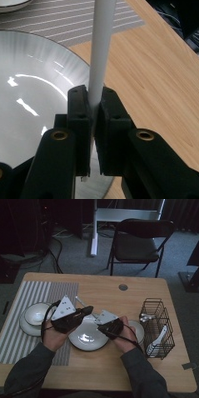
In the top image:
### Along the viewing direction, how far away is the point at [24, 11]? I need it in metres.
0.273 m

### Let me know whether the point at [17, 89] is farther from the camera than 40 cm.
no

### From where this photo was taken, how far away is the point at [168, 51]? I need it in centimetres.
38.8 cm

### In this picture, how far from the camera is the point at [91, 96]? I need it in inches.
3.4 in

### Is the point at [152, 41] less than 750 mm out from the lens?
yes

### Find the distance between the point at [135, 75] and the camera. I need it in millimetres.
314 mm

